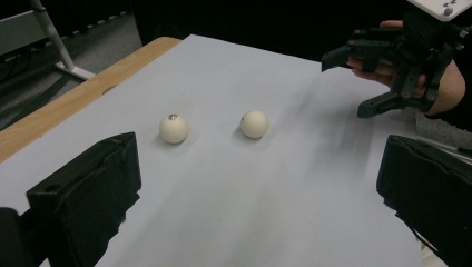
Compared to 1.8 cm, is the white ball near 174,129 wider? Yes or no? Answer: yes
